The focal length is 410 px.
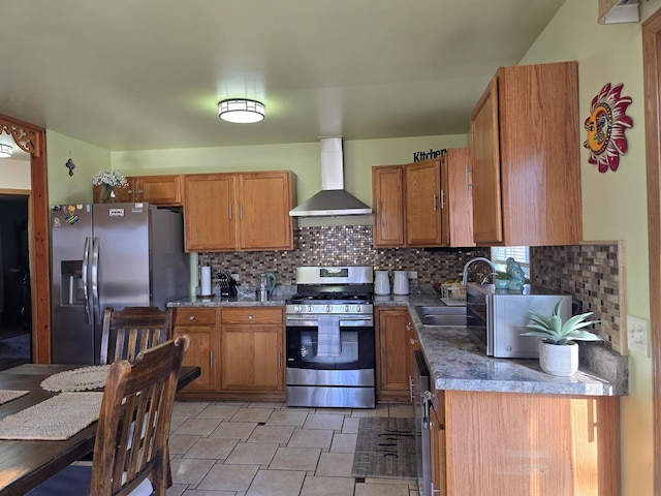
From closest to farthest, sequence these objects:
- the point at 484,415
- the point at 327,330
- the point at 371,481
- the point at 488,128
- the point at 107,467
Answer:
the point at 107,467
the point at 484,415
the point at 488,128
the point at 371,481
the point at 327,330

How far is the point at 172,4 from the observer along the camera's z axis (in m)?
1.79

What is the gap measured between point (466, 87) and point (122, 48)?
2160 millimetres

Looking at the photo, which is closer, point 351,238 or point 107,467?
point 107,467

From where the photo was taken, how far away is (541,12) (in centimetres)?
191

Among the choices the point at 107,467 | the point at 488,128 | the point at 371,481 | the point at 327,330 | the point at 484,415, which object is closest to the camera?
the point at 107,467

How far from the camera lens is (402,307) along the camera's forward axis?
3611mm

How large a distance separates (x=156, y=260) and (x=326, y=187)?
174 cm

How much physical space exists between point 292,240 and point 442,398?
8.71 feet

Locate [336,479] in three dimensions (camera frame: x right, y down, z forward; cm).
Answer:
(3, 141, 248)

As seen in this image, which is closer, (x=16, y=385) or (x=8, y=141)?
(x=16, y=385)

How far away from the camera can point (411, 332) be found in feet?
10.8

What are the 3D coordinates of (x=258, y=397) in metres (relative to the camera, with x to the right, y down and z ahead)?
(-0.66, 1.37, 3.75)

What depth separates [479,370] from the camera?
1.60 m

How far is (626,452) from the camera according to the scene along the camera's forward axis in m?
1.43

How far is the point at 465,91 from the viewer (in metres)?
2.92

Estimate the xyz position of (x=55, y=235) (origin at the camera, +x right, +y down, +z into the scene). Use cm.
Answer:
(-239, -11, 355)

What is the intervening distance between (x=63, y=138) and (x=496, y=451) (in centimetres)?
425

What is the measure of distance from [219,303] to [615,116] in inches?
128

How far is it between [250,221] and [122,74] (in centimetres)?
179

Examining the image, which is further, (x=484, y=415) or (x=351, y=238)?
(x=351, y=238)

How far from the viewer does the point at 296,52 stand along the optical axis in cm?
227

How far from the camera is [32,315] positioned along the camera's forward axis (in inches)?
140
